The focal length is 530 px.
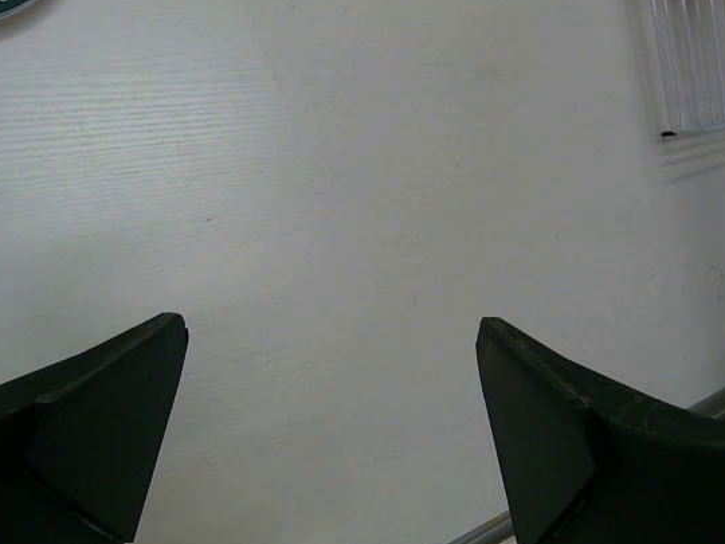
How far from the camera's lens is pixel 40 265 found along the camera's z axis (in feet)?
0.984

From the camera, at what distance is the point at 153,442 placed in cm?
12.8

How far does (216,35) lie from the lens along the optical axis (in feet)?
1.151

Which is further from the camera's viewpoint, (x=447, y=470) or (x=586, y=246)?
(x=586, y=246)

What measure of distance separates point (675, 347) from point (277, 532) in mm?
468

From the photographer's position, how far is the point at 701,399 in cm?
60.2

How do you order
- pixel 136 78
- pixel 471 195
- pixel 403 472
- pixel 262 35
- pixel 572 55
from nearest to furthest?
1. pixel 136 78
2. pixel 262 35
3. pixel 403 472
4. pixel 471 195
5. pixel 572 55

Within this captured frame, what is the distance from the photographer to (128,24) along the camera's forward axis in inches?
12.76

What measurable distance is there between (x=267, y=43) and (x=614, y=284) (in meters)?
0.401

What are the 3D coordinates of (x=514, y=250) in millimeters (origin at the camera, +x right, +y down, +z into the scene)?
(135, -19, 473)

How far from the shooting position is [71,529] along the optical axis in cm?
9.0

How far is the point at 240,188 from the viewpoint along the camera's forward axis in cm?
35.7

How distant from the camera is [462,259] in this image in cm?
44.5

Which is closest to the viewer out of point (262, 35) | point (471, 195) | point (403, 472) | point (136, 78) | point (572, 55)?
point (136, 78)

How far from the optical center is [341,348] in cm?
39.1

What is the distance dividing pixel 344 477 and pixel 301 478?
3.4 cm

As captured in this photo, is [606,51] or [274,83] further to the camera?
[606,51]

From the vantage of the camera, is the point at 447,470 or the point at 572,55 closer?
the point at 447,470

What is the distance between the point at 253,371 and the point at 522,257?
262 mm

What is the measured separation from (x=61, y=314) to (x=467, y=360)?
1.002 feet

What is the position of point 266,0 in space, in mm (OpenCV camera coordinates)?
(-68, -192, 368)

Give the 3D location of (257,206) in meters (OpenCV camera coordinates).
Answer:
(-0.073, -0.045, 0.362)
